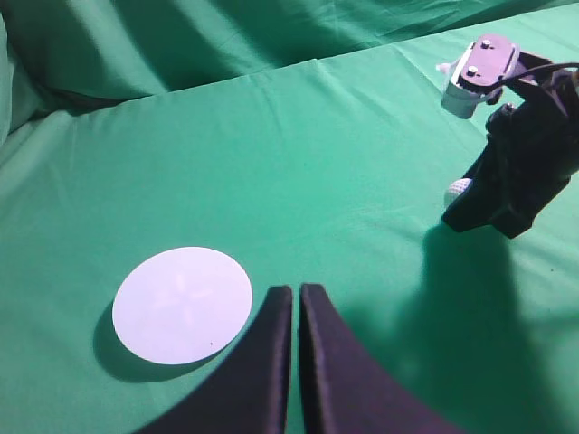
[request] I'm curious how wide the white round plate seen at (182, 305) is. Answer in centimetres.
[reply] 11.7 centimetres
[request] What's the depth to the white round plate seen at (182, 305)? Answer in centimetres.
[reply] 38.6 centimetres
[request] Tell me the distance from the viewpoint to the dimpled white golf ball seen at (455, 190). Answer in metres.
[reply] 0.400 metres
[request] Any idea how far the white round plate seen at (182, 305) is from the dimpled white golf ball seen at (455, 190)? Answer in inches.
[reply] 10.3 inches
